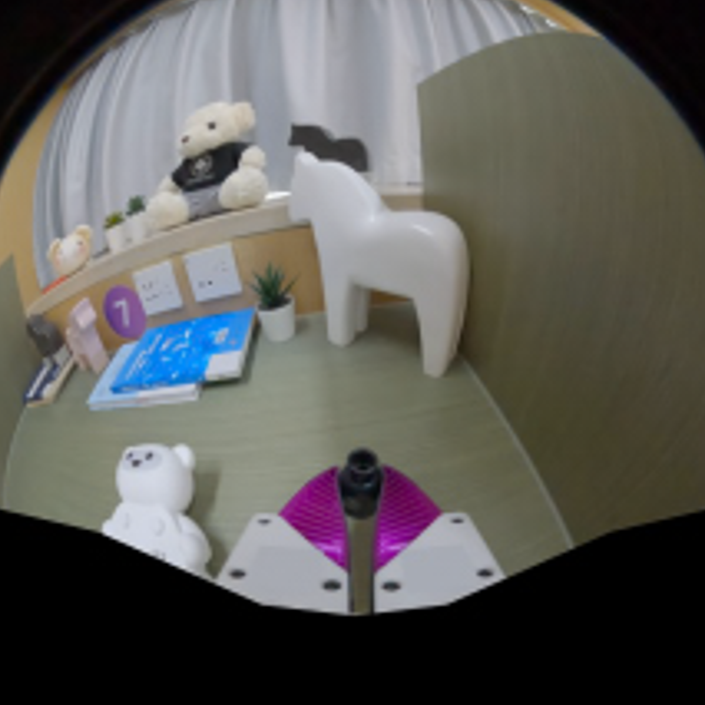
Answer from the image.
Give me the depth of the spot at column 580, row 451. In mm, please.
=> 159 mm
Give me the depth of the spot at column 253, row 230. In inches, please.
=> 15.5 in
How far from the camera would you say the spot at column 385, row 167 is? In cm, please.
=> 73.8 cm
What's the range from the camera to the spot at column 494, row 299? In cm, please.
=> 27.0 cm
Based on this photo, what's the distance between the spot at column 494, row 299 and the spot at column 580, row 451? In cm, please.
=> 17.4 cm
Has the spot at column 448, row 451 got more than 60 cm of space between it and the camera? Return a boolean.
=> False
